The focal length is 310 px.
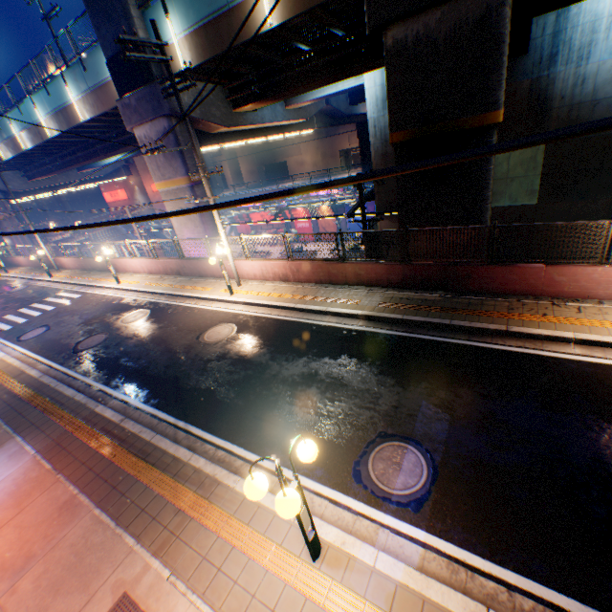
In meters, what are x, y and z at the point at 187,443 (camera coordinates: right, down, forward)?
(-2.77, 3.22, 7.18)

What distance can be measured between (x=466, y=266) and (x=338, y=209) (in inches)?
1111

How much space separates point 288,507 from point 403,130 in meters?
11.1

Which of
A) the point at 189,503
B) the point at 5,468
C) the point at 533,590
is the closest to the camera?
the point at 533,590

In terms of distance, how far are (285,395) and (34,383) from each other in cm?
923

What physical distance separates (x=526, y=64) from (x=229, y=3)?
13783 millimetres

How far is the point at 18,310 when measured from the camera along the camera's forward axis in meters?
19.5

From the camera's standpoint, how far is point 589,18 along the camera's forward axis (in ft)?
42.8

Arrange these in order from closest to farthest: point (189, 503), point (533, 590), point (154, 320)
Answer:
point (533, 590), point (189, 503), point (154, 320)

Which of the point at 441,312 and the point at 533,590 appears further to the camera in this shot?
the point at 441,312

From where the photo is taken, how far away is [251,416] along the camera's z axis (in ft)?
24.8

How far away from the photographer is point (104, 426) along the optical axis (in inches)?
313

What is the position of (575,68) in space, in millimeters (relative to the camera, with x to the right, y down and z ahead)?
(12240, -10805, 13914)

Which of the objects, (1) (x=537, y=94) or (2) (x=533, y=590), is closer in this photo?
(2) (x=533, y=590)

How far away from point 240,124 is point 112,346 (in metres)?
14.2

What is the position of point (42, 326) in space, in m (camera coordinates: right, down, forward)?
(-13.79, 1.08, 16.02)

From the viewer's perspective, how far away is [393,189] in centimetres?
2045

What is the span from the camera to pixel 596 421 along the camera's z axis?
5727 millimetres

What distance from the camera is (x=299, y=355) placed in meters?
9.37

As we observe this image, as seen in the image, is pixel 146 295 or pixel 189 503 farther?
pixel 146 295

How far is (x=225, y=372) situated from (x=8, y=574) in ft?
18.1

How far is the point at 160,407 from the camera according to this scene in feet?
27.9

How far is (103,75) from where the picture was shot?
54.3 ft
